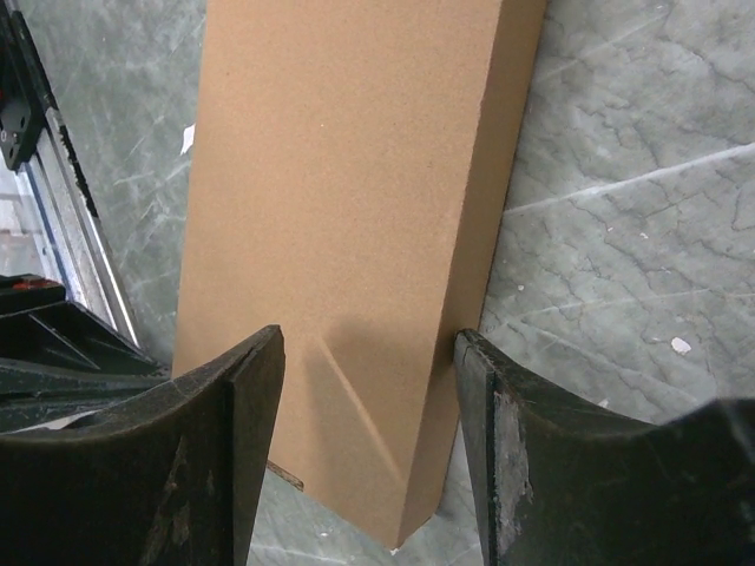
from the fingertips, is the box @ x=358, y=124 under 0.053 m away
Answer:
no
